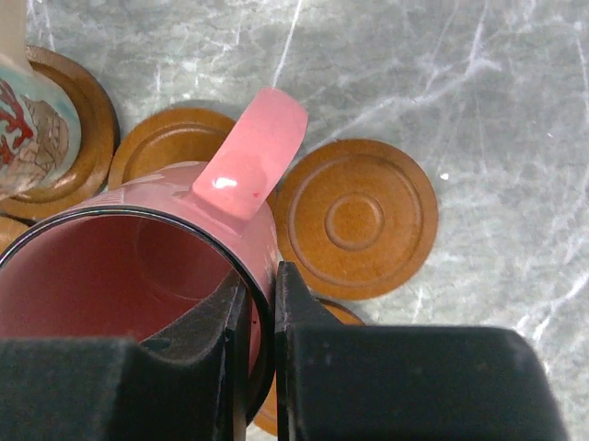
1. How much distance lies between point (150, 299) and point (475, 25), point to point, in inches? A rough figure will do.
They're about 10 in apart.
2. Depth estimate for point (32, 337), please. Answer in inches. A rough figure will do.
Around 5 in.
3. Has point (154, 323) got more than 3 in of space between it and the camera?
yes
